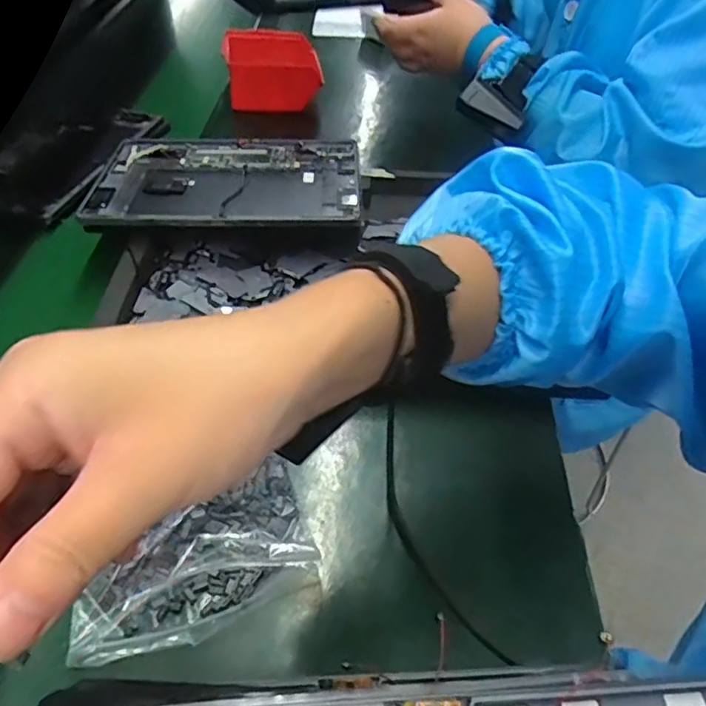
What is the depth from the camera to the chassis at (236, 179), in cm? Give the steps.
Edges: (89, 189), (361, 187)
Real span parallel to the image plane: about 27.0 cm
Apparent span = sqrt((361 - 89)^2 + (189 - 187)^2) = 272 px
Focal length: about 590 px
Depth = focal length * real span / apparent span = 590 * 27.0 / 272 = 58.6 cm
